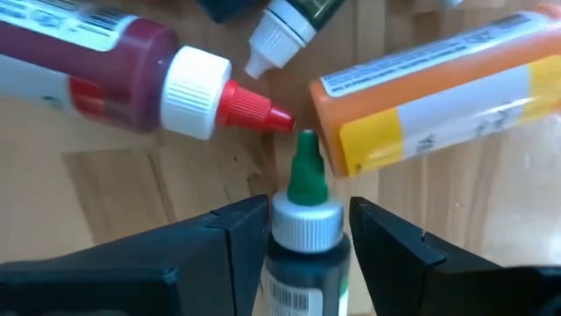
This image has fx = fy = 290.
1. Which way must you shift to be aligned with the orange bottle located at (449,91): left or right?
Right.
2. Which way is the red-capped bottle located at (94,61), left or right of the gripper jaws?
Left.
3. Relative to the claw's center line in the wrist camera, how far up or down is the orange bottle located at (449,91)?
5 centimetres up.
